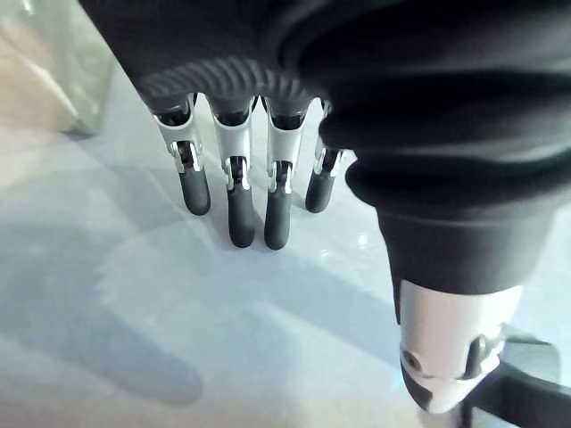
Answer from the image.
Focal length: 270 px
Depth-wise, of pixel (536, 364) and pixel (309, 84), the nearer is pixel (309, 84).
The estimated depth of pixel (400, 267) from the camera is 7.0 cm.
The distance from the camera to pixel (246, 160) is 12.4 cm.
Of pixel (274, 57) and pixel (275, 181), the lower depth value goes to pixel (274, 57).
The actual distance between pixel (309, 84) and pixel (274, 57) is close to 1.1 cm.
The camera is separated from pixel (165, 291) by 12.2 cm.
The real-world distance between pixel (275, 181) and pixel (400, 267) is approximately 7.5 cm.
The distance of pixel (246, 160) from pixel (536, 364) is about 17.7 cm.
